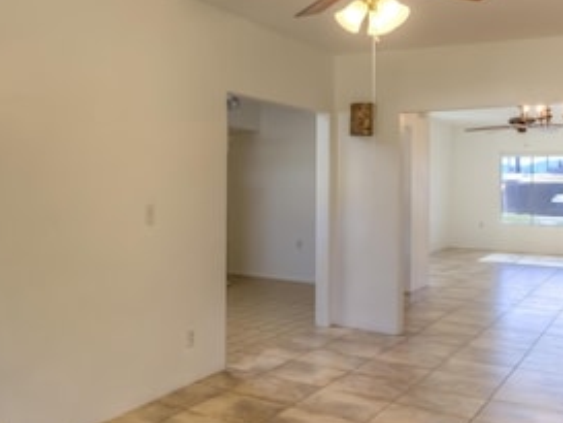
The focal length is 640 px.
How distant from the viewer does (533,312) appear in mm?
7891

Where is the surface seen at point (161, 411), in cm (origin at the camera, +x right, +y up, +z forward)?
(-77, -127, 402)

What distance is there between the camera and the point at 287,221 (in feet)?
31.1

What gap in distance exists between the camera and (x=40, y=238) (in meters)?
3.22

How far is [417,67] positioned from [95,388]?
13.9 ft

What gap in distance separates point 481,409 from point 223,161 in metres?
2.38

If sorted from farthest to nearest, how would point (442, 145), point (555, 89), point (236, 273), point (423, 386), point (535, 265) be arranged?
point (442, 145) > point (535, 265) > point (236, 273) > point (555, 89) > point (423, 386)

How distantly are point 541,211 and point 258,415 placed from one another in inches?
450

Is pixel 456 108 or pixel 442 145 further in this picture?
pixel 442 145

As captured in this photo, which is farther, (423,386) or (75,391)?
(423,386)

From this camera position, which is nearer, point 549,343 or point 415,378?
point 415,378

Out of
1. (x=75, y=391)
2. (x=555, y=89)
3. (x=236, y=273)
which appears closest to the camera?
(x=75, y=391)

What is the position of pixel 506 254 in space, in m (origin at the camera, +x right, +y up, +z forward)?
(4.20, -0.83, 13.76)

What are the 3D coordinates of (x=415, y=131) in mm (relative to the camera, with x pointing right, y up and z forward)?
(1699, 1083, 9154)

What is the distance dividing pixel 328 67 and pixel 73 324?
3.92m

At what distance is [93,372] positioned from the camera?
12.0ft

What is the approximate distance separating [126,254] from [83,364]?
2.33 ft

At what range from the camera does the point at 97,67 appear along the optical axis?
3581mm

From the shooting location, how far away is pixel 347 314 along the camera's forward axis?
21.7 feet

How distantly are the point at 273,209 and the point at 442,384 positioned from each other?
4.96 metres

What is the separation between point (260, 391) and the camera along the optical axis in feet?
14.9

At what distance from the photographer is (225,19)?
15.6 ft

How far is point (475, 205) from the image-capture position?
14620mm
